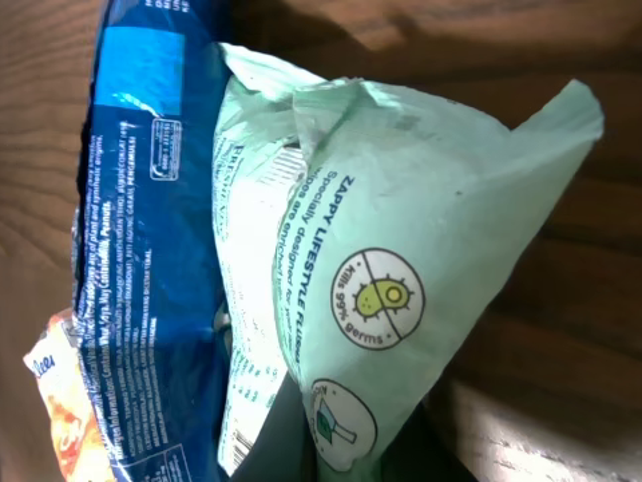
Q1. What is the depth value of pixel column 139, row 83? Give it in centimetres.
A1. around 9.1 cm

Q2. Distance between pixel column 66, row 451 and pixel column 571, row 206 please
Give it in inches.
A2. around 7.6 in

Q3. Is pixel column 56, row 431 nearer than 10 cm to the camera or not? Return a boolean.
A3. false

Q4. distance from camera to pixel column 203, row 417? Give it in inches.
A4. around 4.5 in

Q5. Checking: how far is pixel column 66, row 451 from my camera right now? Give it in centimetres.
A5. around 17.0 cm

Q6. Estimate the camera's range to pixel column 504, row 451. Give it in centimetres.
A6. around 9.2 cm

